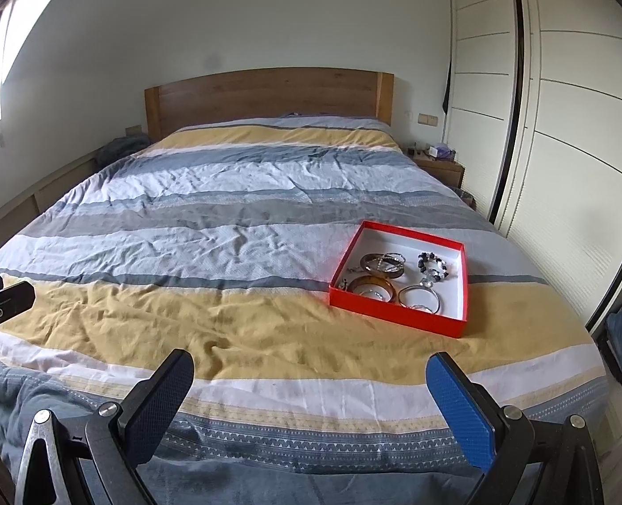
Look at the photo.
(1) Quick one: depth of the red box at pixel 397,317? No need to be exact.
Solution: 36 cm
(2) closest to cam between point 498,307 and point 396,95?
Solution: Point 498,307
(3) For the log: distance between point 446,334 and the red box at pixel 397,317? No need to be exact.
Solution: 8 cm
(4) the depth at point 259,318? No need to be exact.
Solution: 37 cm
(5) How much farther into the scene does point 323,105 lie than point 446,334? No need to be exact.
Solution: 142 cm
(6) Is point 301,308 located more distant from the camera compared to point 352,73?
Solution: No
(7) Distance between point 352,73 and point 396,95 please
No need to be exact.
Solution: 38 cm
(8) What's the spatial distance between point 498,307 and point 301,308? No need to be exact.
Solution: 33 cm
